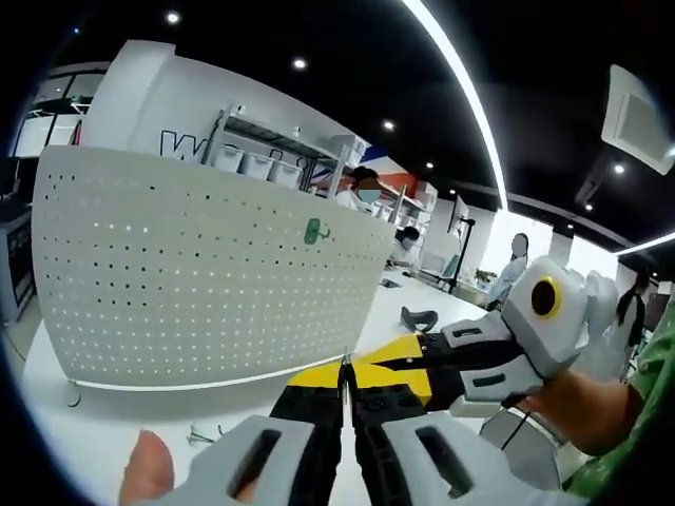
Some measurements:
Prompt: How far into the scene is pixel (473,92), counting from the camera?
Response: 51.0 inches

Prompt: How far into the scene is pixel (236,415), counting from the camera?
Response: 10.9 inches

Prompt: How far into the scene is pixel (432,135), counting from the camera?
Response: 122.3 inches

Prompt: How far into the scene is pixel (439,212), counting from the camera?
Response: 209.1 inches

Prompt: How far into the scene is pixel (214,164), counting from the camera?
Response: 65.6 inches

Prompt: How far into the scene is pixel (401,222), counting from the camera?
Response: 161.4 inches

